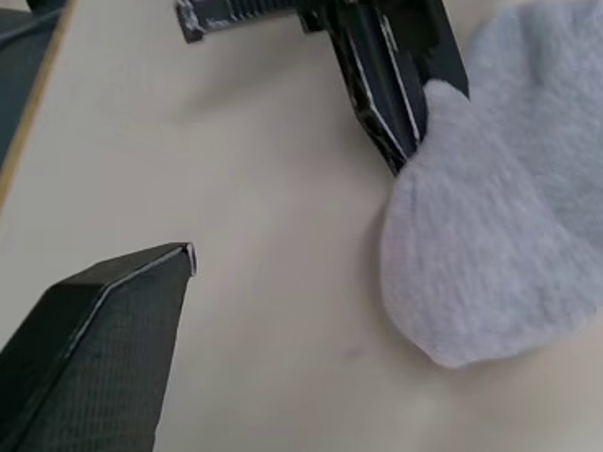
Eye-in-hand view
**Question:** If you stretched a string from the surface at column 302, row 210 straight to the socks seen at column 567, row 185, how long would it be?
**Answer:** 80 millimeters.

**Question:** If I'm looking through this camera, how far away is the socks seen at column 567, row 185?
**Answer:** 178 millimeters.

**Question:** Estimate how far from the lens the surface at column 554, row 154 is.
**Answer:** 186 millimeters.

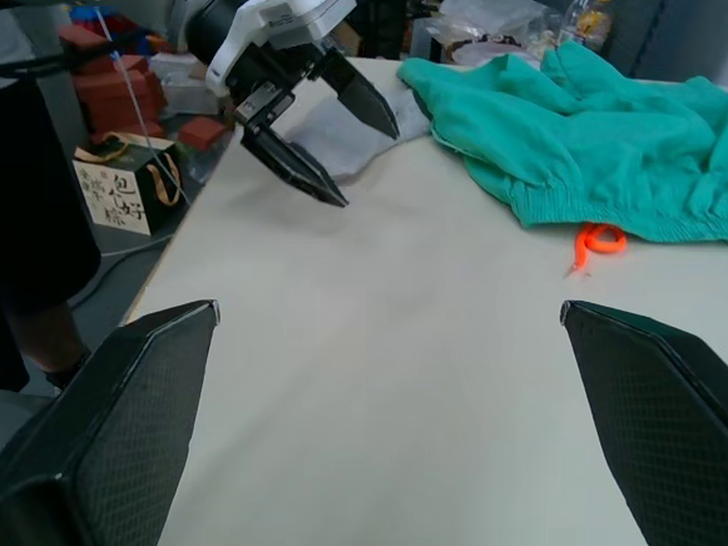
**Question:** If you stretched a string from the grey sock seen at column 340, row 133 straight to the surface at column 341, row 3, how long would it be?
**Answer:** 162 millimeters.

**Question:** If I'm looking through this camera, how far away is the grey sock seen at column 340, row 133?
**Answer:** 409 millimeters.

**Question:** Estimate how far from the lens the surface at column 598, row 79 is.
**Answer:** 488 millimeters.

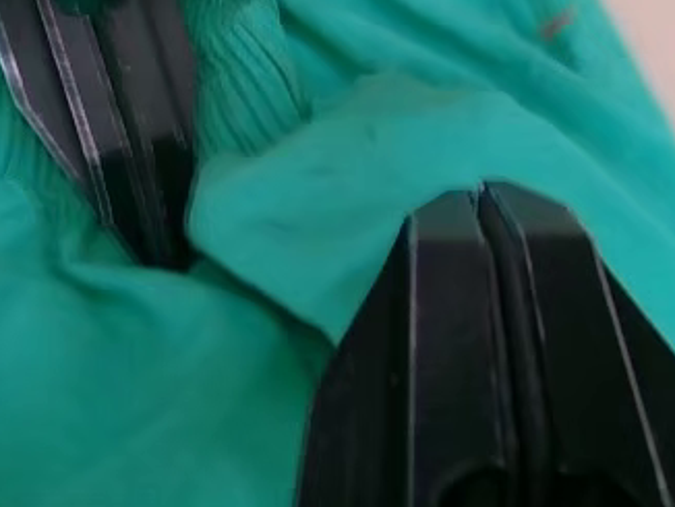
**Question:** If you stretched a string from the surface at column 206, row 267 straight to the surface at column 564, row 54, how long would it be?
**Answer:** 101 millimeters.

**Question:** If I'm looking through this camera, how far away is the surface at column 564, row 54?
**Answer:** 182 millimeters.

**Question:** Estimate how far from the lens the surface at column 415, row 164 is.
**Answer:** 119 millimeters.

